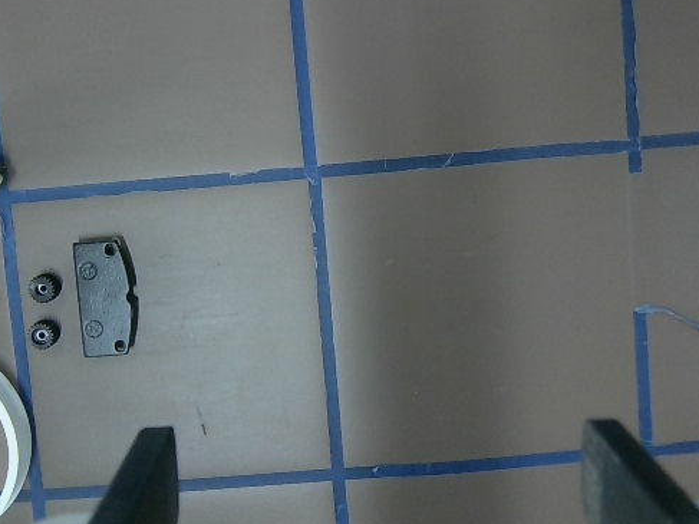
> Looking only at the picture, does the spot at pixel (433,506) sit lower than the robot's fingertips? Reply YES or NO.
YES
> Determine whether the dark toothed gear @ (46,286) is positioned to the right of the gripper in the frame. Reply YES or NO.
NO
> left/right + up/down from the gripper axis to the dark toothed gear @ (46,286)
22.6 centimeters left, then 4.8 centimeters down
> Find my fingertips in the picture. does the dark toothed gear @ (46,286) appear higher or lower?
higher
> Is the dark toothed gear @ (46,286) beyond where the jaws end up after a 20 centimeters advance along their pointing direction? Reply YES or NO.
YES
